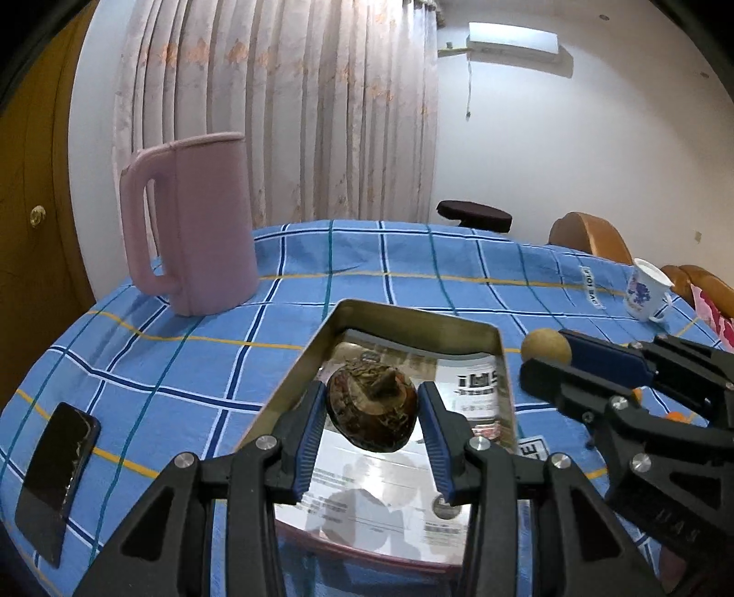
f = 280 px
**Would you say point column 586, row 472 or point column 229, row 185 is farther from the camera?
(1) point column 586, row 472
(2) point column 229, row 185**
(2)

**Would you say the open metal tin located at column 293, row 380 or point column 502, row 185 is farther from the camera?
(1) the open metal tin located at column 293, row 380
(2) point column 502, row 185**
(2)

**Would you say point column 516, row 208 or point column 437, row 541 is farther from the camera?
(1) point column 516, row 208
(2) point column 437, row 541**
(1)

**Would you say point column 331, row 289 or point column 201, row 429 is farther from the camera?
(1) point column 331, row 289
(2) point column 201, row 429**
(1)

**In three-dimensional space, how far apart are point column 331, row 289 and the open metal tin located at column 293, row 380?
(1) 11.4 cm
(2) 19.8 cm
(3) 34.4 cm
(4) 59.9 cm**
(2)

